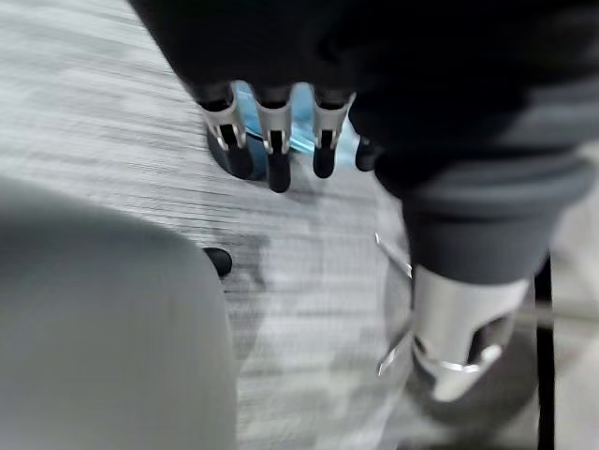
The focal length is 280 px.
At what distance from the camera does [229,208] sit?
0.569 meters

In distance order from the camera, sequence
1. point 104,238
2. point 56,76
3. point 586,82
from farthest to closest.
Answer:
point 56,76 > point 104,238 > point 586,82

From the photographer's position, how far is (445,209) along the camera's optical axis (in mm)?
56

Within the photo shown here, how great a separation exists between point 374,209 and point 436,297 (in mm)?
633

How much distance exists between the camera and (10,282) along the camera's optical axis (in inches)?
4.28

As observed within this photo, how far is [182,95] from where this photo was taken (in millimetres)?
556

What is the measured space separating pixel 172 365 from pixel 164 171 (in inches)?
17.62

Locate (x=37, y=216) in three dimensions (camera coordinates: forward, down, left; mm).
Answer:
(140, -9, 136)

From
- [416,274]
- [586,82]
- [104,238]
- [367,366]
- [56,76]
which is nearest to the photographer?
[586,82]

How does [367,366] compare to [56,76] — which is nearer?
[56,76]

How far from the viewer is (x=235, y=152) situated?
152 millimetres

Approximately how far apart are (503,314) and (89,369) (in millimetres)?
171

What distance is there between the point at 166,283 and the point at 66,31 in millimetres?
602

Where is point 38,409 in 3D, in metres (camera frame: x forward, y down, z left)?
(0.102, 0.066, 0.101)

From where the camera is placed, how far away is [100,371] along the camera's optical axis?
0.421ft

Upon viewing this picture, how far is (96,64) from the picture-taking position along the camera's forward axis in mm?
505

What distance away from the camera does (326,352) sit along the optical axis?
24.57 inches

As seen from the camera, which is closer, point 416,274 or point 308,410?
point 416,274

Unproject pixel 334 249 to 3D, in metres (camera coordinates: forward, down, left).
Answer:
(0.660, 0.039, -0.063)

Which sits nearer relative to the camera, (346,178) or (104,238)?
(104,238)

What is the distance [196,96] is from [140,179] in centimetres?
48.0

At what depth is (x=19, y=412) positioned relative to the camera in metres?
0.097

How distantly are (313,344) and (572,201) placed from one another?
0.616 metres
